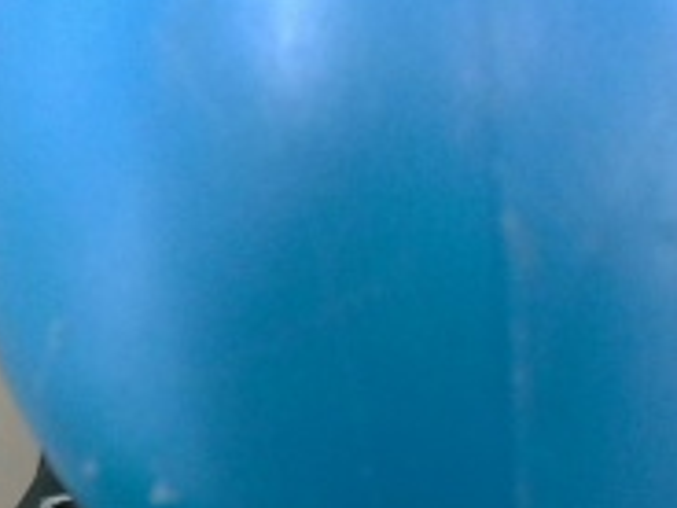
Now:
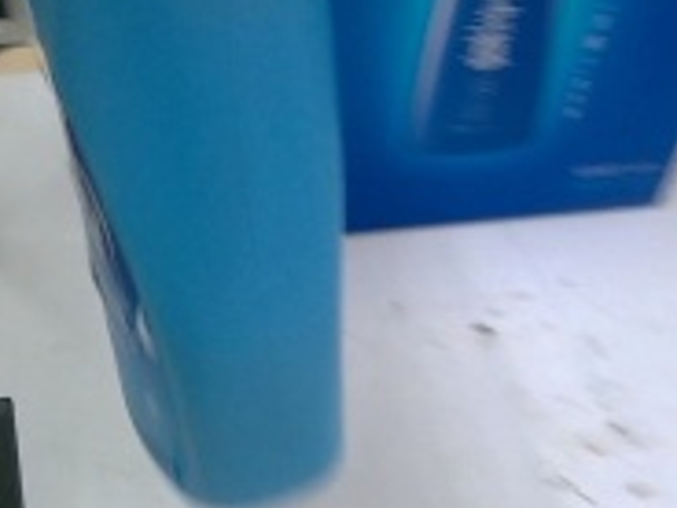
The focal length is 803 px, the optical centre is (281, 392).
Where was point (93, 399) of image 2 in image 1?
out of view
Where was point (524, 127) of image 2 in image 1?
out of view
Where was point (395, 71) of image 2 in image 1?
hidden
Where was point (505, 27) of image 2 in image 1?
out of view
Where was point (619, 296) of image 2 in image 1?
out of view
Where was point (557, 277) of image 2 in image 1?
out of view
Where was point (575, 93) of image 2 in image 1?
out of view
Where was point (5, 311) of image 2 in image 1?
hidden
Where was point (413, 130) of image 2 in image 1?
hidden
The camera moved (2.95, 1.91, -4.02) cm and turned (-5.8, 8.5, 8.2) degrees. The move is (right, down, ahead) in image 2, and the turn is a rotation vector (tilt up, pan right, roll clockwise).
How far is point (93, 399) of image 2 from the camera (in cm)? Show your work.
In image 1: out of view, so can't triangulate
Depth: about 34.6 cm
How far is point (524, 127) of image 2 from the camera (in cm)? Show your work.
In image 1: out of view, so can't triangulate
Depth: about 39.0 cm
